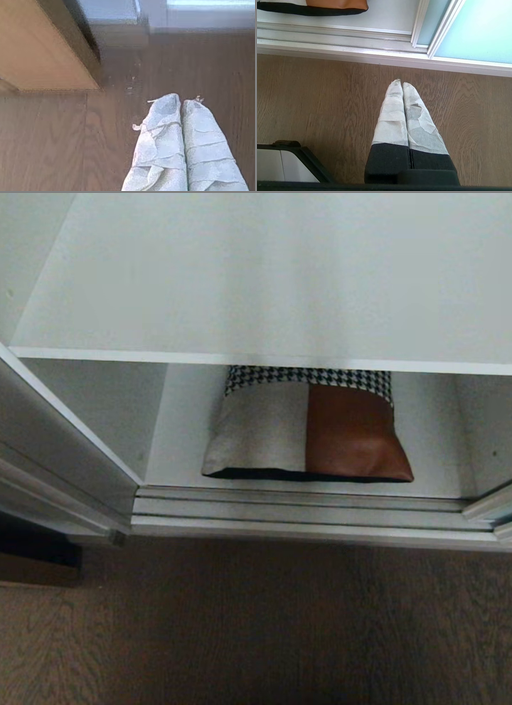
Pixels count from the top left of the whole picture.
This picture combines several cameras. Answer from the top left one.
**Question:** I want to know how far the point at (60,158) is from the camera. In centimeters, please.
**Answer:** 65

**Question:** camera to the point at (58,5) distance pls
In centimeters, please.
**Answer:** 43

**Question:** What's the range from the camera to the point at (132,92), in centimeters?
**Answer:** 66

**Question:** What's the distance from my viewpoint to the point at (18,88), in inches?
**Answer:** 26

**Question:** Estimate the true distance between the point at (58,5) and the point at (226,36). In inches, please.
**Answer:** 14

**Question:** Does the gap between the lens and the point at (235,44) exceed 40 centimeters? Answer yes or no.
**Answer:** Yes

